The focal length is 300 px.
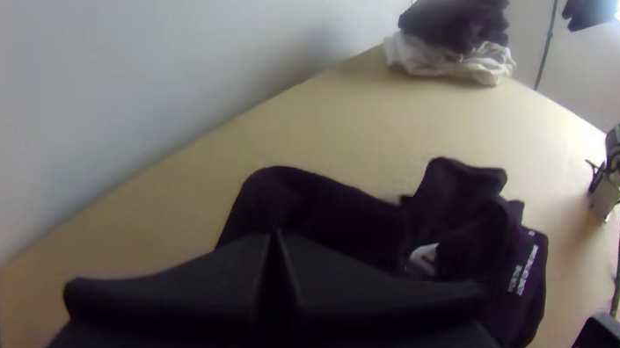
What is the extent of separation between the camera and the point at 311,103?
60.4 centimetres

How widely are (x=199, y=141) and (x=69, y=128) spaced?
269 millimetres

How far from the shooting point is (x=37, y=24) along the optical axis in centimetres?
29.9

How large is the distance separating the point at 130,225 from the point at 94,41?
336mm

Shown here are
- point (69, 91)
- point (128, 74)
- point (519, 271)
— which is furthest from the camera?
point (128, 74)

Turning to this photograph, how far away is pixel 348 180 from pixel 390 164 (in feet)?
0.249

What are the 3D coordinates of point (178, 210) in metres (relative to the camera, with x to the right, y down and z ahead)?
(-0.201, 0.058, 0.433)

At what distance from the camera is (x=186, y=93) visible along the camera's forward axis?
1.974 feet

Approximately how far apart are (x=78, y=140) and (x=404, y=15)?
2.584 feet

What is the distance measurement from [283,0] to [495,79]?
0.546 meters

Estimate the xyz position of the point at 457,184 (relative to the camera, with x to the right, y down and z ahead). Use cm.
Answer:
(18.7, 1.5, 35.1)

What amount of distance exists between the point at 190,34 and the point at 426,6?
53.8cm

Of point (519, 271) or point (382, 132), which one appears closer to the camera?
point (519, 271)

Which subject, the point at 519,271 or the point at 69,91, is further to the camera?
the point at 69,91

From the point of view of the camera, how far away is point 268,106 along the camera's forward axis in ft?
1.991

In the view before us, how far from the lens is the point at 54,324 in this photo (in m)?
0.281

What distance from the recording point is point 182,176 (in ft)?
1.589

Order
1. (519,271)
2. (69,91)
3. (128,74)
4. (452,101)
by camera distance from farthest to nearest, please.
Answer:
1. (452,101)
2. (128,74)
3. (69,91)
4. (519,271)

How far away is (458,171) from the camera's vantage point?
36.0cm

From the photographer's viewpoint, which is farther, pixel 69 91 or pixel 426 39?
pixel 426 39

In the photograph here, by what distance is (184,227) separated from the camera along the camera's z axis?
1.346 feet

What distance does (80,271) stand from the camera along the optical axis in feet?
1.144

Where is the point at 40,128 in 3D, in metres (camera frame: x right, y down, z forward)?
(-0.495, -0.078, 0.391)
